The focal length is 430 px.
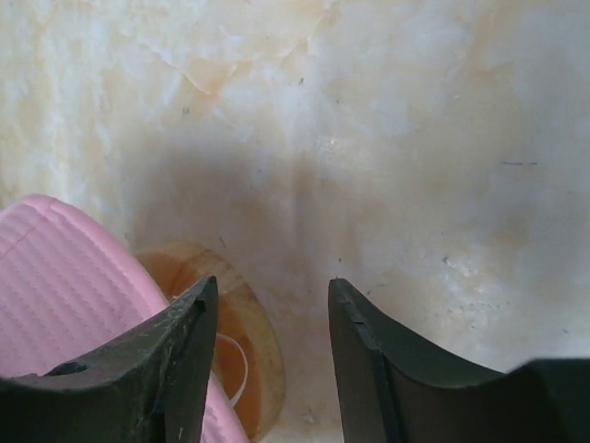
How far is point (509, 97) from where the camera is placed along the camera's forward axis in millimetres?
159

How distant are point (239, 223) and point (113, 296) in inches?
4.03

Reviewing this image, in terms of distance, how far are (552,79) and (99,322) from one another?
0.616 ft

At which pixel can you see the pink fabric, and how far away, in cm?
(32, 288), 17.2 cm

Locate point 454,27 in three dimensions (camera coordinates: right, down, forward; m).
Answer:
(0.061, -0.074, 0.165)

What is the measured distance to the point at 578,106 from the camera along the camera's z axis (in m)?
0.148

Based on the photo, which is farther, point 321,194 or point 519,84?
point 321,194

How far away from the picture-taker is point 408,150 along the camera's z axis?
7.31 inches

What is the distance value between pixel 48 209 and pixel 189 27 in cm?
13.1

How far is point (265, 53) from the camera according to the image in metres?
0.217

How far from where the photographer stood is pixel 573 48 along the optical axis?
0.477 ft

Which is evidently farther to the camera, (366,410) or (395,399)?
(366,410)

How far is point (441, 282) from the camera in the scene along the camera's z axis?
0.623 feet

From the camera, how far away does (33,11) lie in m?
0.336

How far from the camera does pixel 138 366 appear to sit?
0.072 meters

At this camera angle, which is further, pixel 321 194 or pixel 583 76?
pixel 321 194

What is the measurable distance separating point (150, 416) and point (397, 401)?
4.0 centimetres

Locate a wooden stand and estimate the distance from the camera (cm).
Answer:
(252, 354), 24.1 cm

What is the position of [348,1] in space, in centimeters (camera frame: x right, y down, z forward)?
(2.3, -9.5, 18.6)
